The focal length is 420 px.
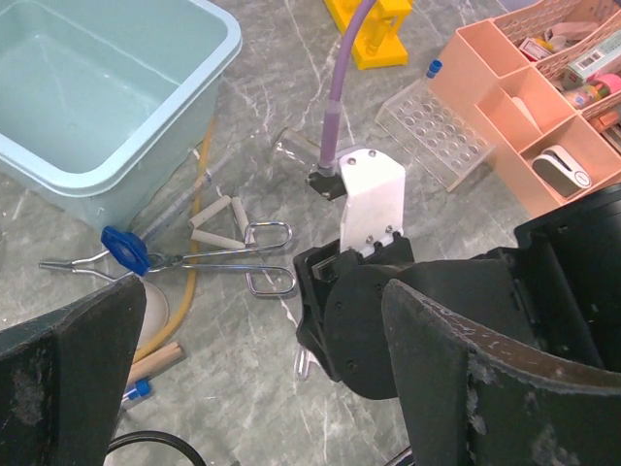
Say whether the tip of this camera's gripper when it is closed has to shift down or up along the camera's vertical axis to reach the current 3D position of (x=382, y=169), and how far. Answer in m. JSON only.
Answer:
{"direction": "up", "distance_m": 0.061}

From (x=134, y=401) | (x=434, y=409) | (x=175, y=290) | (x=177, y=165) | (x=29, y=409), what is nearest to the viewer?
(x=29, y=409)

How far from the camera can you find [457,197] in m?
0.53

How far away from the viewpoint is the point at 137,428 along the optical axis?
1.104ft

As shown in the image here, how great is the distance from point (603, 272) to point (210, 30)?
344mm

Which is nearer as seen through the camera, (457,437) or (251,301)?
(457,437)

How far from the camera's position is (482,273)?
172 millimetres

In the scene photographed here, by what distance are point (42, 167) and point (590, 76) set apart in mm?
691

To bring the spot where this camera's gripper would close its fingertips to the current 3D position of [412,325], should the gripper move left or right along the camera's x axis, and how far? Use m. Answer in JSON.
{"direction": "right", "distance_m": 0.045}

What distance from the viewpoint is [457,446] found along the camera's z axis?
0.289ft

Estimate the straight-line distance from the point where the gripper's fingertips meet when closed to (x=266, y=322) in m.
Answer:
0.26

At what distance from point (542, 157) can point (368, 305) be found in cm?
43.9

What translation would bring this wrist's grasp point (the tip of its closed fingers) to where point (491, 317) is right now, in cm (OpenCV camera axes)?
(8.8, 1.5, 2.0)

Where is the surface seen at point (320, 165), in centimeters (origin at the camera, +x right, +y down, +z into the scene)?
(0.6, -4.5, 28.4)

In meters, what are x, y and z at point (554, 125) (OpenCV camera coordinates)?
(0.299, -0.132, 0.535)

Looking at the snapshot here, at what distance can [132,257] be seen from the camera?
360 mm

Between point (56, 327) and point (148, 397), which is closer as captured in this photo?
point (56, 327)

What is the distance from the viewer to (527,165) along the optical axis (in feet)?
1.71

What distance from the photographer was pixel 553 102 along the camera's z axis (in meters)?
0.52

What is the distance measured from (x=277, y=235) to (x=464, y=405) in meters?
0.37

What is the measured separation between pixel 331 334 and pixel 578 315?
0.10 meters

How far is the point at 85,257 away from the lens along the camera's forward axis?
382 mm

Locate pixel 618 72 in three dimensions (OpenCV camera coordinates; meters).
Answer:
(0.440, -0.230, 0.631)

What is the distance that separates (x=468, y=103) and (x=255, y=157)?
0.28 meters

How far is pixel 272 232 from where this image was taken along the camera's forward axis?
44.4cm

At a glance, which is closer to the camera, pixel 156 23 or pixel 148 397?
pixel 148 397

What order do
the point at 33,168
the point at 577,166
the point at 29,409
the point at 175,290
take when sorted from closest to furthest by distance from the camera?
1. the point at 29,409
2. the point at 33,168
3. the point at 175,290
4. the point at 577,166
